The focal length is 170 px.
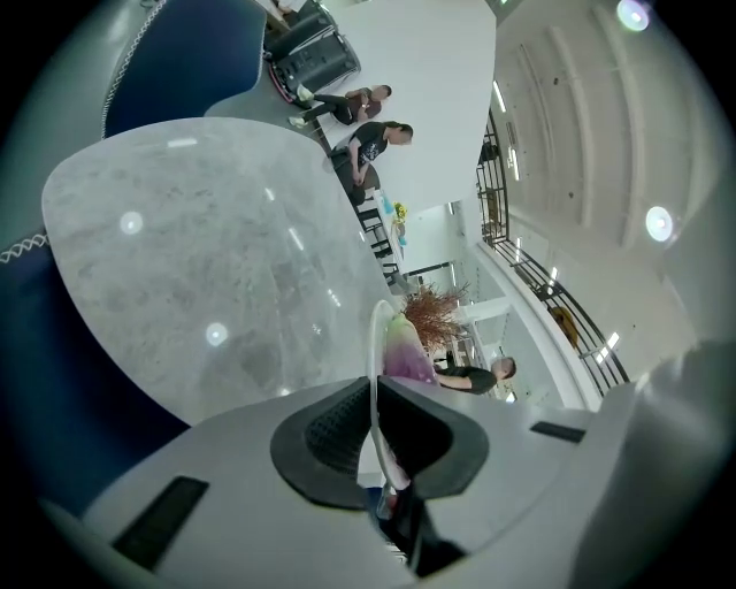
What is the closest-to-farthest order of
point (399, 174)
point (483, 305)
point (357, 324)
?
point (357, 324) < point (399, 174) < point (483, 305)

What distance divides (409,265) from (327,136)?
5.17m

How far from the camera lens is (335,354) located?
313 millimetres

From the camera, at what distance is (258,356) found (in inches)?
6.74

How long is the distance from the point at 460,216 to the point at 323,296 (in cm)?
548.8

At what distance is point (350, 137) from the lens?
1.32m

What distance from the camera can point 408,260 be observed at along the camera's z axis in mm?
6504

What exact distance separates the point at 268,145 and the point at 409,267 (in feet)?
22.05

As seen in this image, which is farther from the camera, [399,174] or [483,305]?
[483,305]

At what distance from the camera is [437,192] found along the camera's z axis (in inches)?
109.43

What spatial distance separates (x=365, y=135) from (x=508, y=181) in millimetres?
7693

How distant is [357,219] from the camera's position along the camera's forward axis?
64.1cm

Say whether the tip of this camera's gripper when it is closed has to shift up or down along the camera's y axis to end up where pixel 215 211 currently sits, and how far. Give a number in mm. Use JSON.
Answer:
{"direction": "up", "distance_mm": 149}

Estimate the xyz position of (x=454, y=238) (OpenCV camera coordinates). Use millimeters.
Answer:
(3018, -1977, 5755)

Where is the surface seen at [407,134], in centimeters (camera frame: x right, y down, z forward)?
(36.1, -156.5, 133.2)

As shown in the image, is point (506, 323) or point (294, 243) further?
point (506, 323)

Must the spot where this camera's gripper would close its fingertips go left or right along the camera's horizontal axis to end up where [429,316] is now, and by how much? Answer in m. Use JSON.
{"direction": "right", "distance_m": 0.159}

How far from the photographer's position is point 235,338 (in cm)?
15.1

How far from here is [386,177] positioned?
2.63 meters

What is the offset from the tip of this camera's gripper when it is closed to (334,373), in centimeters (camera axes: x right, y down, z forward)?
(-7.4, 9.0, 18.3)

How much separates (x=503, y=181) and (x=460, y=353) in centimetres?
480.9

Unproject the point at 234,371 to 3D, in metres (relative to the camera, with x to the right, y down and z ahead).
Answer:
(-0.137, 0.078, 0.140)

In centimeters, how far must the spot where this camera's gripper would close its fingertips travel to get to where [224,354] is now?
15.3

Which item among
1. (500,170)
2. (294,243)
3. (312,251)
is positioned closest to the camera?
(294,243)

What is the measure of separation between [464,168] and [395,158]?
1234mm

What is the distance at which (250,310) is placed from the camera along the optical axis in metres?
0.18
